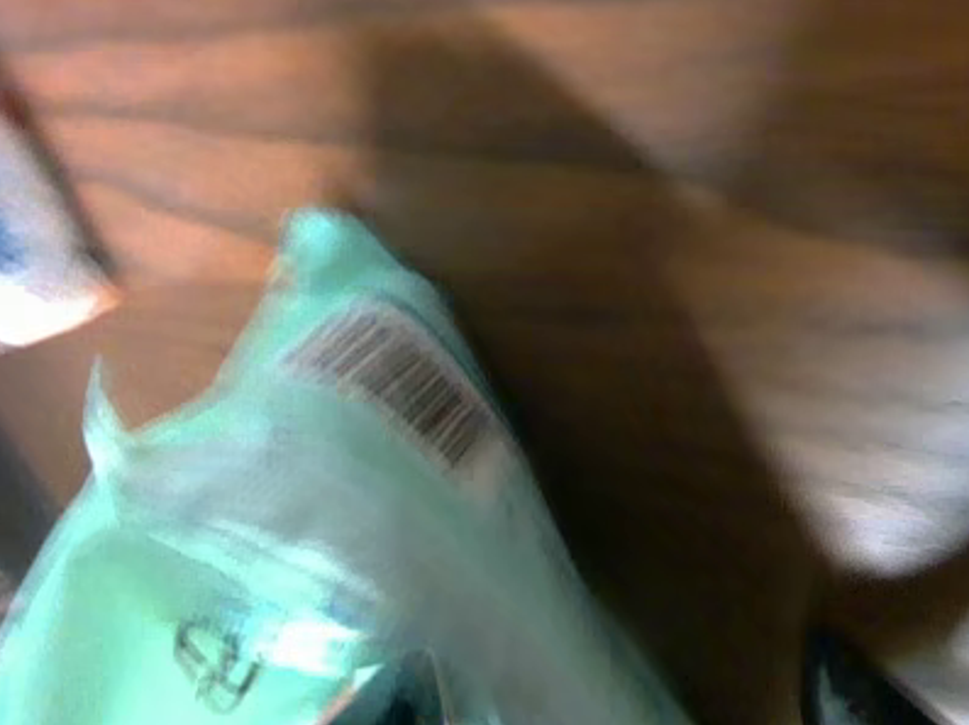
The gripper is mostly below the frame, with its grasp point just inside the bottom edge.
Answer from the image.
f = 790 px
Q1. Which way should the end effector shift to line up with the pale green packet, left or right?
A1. left

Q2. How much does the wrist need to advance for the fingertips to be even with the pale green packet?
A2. about 0.8 cm

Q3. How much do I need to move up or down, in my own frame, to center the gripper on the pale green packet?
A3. up by 1.8 cm

